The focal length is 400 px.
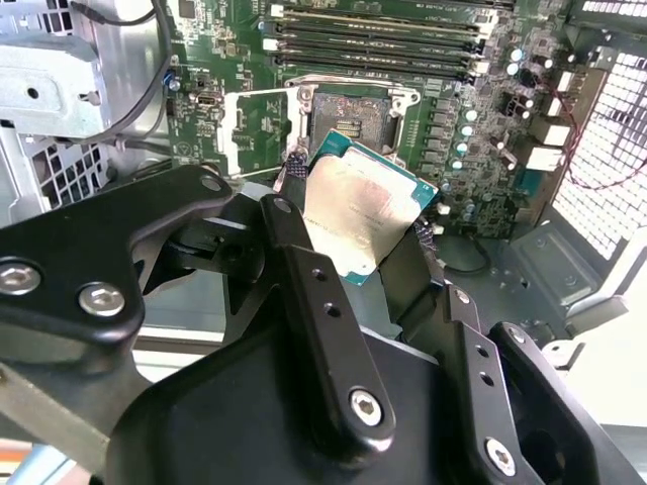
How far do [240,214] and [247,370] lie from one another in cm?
5.2

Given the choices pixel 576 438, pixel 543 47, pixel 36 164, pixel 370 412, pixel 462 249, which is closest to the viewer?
pixel 370 412

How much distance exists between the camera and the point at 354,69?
0.959ft

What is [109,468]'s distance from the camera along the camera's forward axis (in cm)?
5.3

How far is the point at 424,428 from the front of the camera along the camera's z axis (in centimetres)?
7.1

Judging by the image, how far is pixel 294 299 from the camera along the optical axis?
79mm

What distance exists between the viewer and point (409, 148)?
32.5cm

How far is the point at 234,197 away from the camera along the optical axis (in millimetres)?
112

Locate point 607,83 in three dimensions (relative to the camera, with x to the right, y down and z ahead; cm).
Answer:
(18.8, -10.4, 26.2)

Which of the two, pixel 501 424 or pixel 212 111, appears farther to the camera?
pixel 212 111

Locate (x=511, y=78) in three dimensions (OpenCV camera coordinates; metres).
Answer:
(0.140, -0.121, 0.295)

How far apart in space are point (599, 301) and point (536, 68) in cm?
17.1

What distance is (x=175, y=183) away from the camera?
9.8 cm

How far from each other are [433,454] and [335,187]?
9.6cm

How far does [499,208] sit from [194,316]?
0.27 m

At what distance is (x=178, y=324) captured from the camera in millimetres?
237

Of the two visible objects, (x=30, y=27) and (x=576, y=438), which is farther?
(x=30, y=27)
